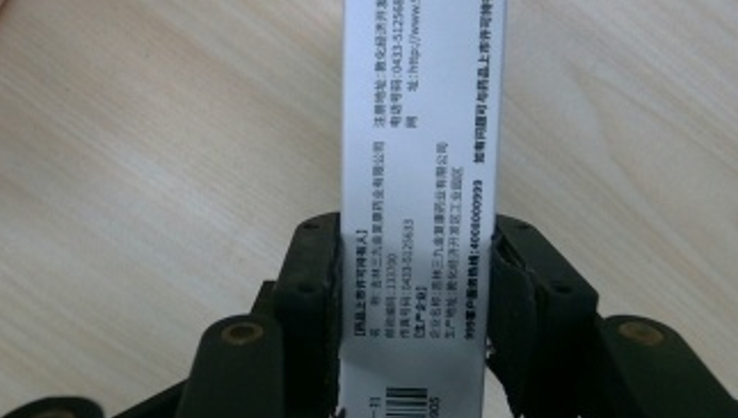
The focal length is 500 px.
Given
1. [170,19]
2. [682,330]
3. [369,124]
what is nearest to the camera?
[369,124]

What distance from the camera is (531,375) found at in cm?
7.7

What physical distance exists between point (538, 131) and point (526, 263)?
0.11m

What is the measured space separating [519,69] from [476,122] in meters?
0.10

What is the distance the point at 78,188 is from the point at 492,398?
0.587 ft

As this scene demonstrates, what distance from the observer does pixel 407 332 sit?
0.09 m

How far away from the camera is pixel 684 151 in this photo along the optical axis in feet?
0.61

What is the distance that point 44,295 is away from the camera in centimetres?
18.9

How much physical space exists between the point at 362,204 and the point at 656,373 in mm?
52

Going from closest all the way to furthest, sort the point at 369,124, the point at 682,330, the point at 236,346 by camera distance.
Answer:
the point at 236,346 < the point at 369,124 < the point at 682,330

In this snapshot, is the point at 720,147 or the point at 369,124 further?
the point at 720,147

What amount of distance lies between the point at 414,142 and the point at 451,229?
0.02m

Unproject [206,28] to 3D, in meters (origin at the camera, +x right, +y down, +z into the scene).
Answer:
(-0.057, -0.064, 0.176)

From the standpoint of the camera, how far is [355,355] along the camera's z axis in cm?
9.4

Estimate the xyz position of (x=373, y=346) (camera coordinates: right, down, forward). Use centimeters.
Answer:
(0.1, 2.6, 9.4)

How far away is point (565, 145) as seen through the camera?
0.606 ft

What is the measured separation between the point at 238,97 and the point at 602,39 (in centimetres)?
13.2

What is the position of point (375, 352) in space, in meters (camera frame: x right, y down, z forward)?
(0.001, 0.028, 0.094)

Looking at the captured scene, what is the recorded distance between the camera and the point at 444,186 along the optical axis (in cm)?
9.1

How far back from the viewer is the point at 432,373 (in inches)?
3.72

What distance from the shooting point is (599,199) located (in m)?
0.19

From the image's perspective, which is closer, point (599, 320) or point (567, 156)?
point (599, 320)

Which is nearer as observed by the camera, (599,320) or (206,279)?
(599,320)
